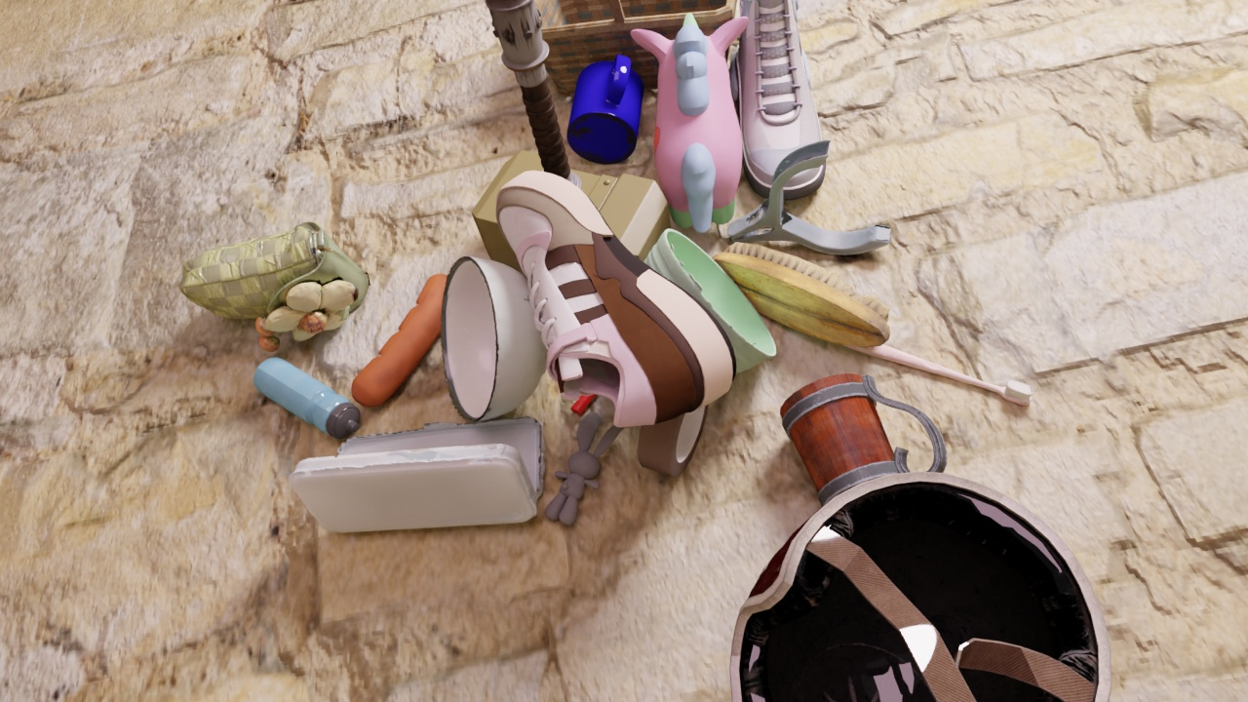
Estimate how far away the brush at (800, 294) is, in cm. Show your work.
Edge pixels: (712, 258), (889, 335)
Real size across the line of sight: about 18.5 cm
Size in pixels = sqrt((889 - 712)^2 + (335 - 258)^2) = 193 px
Focal length: about 890 px
Distance from the camera = focal length * real size / size in pixels = 890 * 18.5 / 193 = 85.3 cm
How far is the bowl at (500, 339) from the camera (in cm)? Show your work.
Edge pixels: (471, 256), (493, 419)
Real size across the line of sight: about 15.6 cm
Size in pixels = sqrt((493 - 471)^2 + (419 - 256)^2) = 164 px
Distance from the camera = focal length * real size / size in pixels = 890 * 15.6 / 164 = 84.7 cm
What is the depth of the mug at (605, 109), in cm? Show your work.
Edge pixels: (617, 55), (597, 163)
Real size across the line of sight: about 12.5 cm
Size in pixels = sqrt((617 - 597)^2 + (163 - 55)^2) = 110 px
Distance from the camera = focal length * real size / size in pixels = 890 * 12.5 / 110 = 101.1 cm
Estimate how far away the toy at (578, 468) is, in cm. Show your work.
Edge pixels: (602, 417), (553, 521)
Real size across the line of sight: about 10.4 cm
Size in pixels = sqrt((602 - 553)^2 + (521 - 417)^2) = 115 px
Distance from the camera = focal length * real size / size in pixels = 890 * 10.4 / 115 = 80.5 cm
